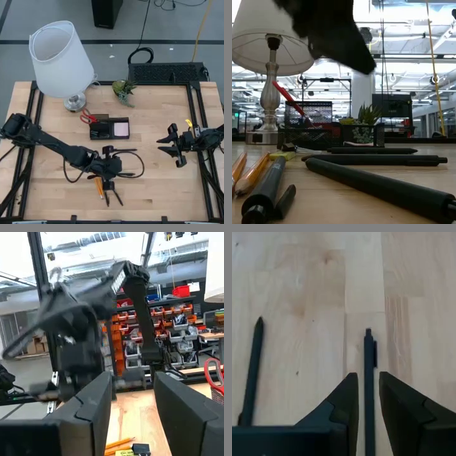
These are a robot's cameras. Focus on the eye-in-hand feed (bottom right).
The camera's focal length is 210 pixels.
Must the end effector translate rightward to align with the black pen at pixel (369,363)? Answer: yes
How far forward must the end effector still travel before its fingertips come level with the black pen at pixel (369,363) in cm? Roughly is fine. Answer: approx. 9cm
